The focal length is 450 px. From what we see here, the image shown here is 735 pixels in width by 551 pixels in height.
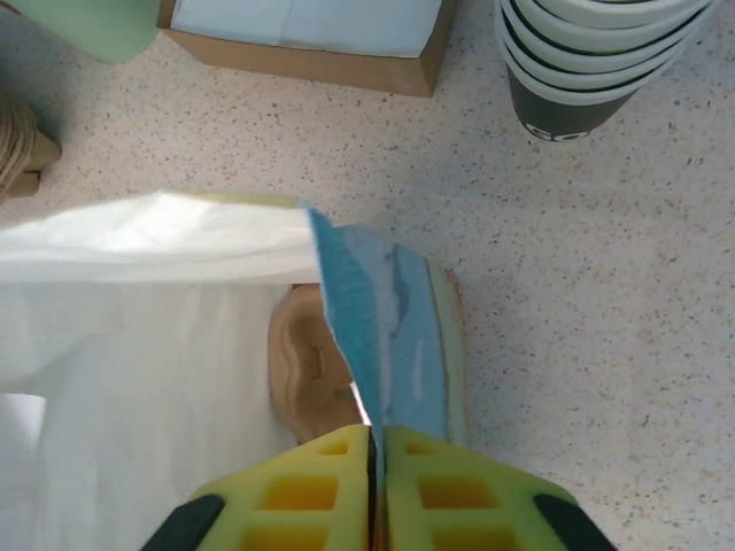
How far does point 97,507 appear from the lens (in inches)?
6.54

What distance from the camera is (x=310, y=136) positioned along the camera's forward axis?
35.7 cm

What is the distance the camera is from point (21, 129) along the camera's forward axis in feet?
1.208

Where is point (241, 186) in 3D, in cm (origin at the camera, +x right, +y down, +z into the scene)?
(-10.6, -7.8, 37.3)

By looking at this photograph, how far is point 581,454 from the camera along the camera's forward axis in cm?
29.9

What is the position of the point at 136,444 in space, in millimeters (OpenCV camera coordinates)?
(-96, 68, 183)

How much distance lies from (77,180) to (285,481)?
45.4 cm

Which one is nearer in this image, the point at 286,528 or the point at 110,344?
the point at 286,528

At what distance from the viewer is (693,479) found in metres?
0.281

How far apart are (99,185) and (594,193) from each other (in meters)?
0.417

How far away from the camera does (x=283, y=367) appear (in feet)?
0.937

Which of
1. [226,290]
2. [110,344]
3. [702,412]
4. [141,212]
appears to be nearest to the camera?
[141,212]

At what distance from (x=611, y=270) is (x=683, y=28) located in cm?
16.5

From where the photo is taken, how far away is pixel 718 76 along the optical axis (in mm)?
284

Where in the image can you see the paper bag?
(385, 310)

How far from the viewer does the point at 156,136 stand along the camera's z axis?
397 mm

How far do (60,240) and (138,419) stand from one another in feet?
0.387

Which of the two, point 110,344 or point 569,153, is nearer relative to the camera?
point 110,344
